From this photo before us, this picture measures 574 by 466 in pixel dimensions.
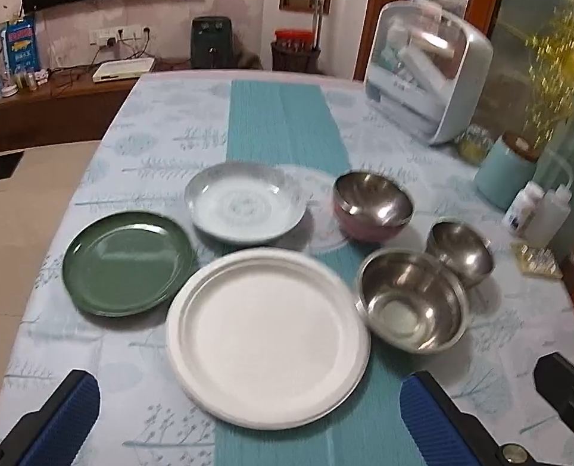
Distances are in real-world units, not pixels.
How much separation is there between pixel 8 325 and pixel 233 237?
3.749 feet

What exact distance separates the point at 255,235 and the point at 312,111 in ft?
1.391

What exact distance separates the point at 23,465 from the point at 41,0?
2398 mm

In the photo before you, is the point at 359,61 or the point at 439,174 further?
the point at 359,61

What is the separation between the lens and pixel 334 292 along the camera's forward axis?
436 mm

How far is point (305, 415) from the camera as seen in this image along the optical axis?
1.058 feet

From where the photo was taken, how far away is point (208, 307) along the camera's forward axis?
1.349 feet

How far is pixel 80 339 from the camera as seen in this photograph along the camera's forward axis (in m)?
0.355

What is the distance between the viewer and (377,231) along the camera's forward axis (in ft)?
1.552

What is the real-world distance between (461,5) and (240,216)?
2179 millimetres

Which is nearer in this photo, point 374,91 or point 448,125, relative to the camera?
point 448,125

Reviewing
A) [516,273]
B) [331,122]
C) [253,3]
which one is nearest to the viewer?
[516,273]

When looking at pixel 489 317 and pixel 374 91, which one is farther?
pixel 374 91

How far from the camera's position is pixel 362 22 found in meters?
1.732

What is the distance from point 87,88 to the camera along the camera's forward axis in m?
1.649

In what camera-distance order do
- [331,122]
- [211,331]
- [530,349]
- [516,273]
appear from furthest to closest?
[331,122], [516,273], [530,349], [211,331]

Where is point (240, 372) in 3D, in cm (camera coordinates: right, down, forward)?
(-4.7, 14.6, 36.0)

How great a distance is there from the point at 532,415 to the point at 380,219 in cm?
35.3

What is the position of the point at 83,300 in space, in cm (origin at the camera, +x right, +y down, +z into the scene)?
(-23.8, 7.6, 37.6)

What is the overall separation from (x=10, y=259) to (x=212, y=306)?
1371 mm

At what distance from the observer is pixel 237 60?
188.7cm

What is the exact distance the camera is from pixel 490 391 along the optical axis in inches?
14.85

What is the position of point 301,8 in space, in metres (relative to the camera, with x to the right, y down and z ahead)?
(0.114, -1.256, 1.764)
